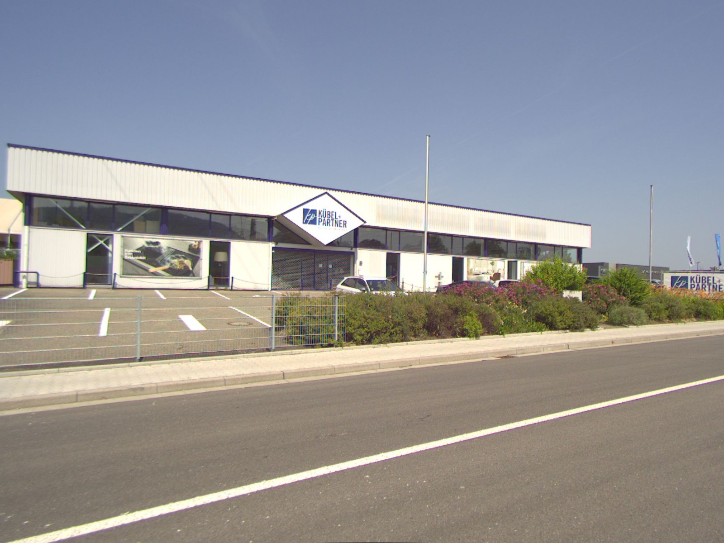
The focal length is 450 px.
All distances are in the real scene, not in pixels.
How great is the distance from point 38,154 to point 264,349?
1989 cm

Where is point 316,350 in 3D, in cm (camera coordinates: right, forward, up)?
(-97, 955, -163)

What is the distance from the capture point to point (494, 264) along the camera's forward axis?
121ft

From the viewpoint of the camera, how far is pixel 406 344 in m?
10.5

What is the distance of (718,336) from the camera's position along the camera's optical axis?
1344cm

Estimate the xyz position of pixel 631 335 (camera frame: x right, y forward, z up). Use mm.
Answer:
(8269, 13413, -1872)

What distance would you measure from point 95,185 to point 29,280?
17.6ft

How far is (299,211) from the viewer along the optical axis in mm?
27178

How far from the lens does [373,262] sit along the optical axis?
1234 inches

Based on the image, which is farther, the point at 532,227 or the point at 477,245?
the point at 477,245

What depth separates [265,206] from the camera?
27162 millimetres

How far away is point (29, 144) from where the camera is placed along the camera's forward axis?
21749 millimetres

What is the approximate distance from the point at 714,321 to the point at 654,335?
6352mm

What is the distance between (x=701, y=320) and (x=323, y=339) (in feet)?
55.6

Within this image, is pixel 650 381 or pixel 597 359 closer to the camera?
pixel 650 381

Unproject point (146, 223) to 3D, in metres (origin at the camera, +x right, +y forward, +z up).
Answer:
(-11.97, 25.16, 2.55)

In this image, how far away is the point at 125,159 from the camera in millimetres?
23670

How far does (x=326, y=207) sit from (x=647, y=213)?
57.5ft

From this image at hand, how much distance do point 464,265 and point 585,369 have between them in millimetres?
27707

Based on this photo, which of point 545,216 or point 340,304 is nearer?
point 340,304

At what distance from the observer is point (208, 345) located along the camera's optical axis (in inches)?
378

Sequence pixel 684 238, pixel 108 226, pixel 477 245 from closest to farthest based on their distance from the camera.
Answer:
pixel 108 226
pixel 477 245
pixel 684 238

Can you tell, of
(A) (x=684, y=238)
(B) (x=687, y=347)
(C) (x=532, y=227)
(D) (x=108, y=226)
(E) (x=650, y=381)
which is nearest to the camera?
(E) (x=650, y=381)
